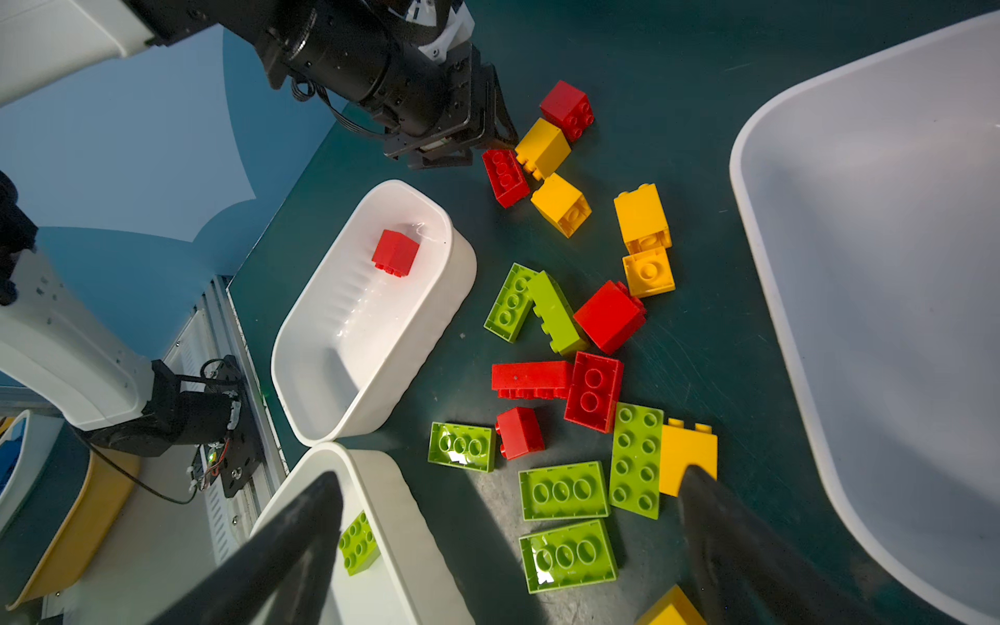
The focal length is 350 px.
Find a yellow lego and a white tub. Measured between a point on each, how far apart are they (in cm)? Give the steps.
Yellow lego: at (560, 202), depth ≈ 30.7 cm
White tub: at (866, 161), depth ≈ 22.8 cm
Gap across the image ≈ 18.7 cm
Depth gap = 30.7 - 22.8 = 7.9 cm
Straight-line distance = √(gap across the image² + depth gap²) = √(18.7² + 7.9²) = 20.3 cm
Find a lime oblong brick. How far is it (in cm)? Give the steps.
Pixel: (564, 491)
Opposite edges: (521, 497), (605, 488)
Size in pixels = √((605 - 521)² + (497 - 488)²) = 84 px
True size ≈ 6.3 cm
Depth = focal length · true size / size in pixels = 350 · 6.3 / 84 = 26.2 cm
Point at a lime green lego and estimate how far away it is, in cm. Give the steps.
Pixel: (567, 556)
Opposite edges: (524, 565), (610, 548)
Size in pixels = √((610 - 524)² + (565 - 548)²) = 88 px
True size ≈ 6.4 cm
Depth = focal length · true size / size in pixels = 350 · 6.4 / 88 = 25.5 cm
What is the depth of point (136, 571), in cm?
51.4
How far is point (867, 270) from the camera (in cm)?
21.4
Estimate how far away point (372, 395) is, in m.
0.316
